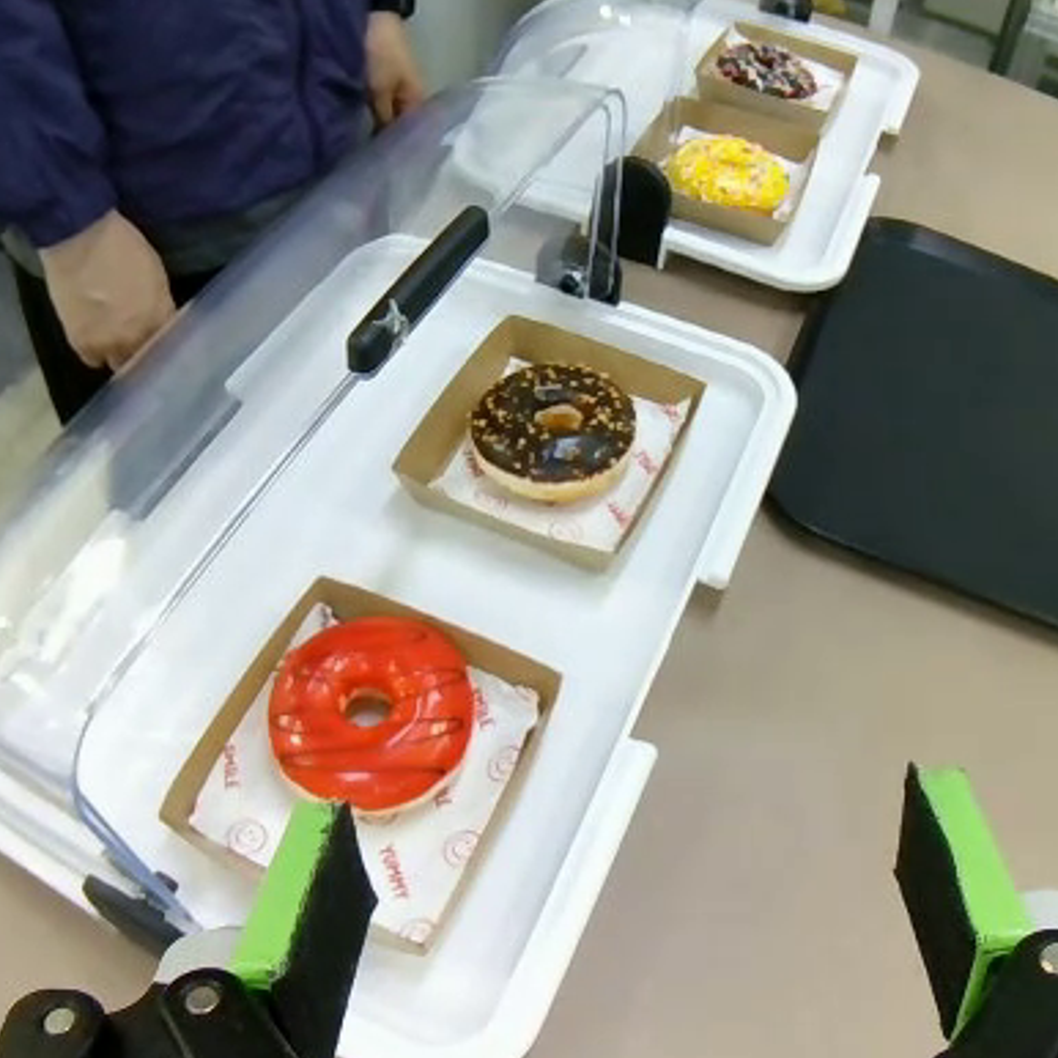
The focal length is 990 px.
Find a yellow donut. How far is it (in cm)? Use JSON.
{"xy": [719, 168], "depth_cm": 71.4}
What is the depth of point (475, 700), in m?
0.439
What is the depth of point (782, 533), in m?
0.554
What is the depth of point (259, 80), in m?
0.572
